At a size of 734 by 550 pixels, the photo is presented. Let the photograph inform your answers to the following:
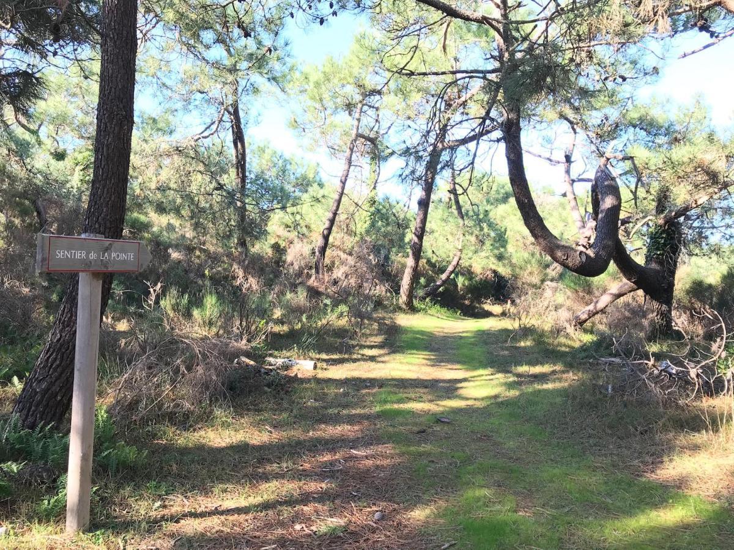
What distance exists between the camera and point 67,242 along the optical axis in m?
2.72

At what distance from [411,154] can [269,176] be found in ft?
16.2

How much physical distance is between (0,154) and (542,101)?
9107 mm

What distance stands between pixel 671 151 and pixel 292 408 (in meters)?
7.73

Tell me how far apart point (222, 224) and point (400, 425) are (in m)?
6.25

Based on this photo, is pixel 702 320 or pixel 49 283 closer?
pixel 49 283

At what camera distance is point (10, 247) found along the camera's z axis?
813 centimetres

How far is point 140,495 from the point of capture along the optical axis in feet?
11.0

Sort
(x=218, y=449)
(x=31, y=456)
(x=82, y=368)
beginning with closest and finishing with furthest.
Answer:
(x=82, y=368)
(x=31, y=456)
(x=218, y=449)

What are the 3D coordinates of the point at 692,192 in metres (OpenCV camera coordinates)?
(5.46, -1.38, 7.95)

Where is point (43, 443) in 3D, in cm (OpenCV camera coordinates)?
(-235, 122, 344)

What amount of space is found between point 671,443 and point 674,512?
4.60 feet

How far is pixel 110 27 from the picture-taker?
4.11 m

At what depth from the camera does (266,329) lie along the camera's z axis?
7781mm

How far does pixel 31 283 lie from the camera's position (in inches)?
299

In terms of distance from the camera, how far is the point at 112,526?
2.95 m

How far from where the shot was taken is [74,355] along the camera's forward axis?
3861mm

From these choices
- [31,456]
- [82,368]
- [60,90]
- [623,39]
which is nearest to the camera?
[82,368]

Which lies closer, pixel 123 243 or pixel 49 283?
pixel 123 243

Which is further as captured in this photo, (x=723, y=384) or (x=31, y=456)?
(x=723, y=384)

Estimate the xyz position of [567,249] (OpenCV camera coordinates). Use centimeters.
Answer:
(288, -37, 682)

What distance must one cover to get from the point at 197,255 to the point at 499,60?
8016mm

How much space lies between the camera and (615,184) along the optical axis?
757cm
